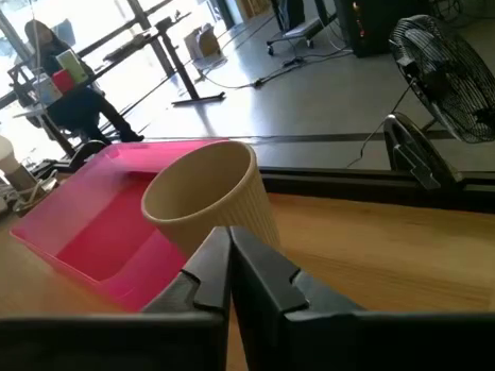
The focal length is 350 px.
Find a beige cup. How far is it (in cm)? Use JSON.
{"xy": [205, 195], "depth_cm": 26.9}
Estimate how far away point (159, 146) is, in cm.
43.9
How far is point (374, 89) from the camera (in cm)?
214.7
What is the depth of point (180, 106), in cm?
364.2
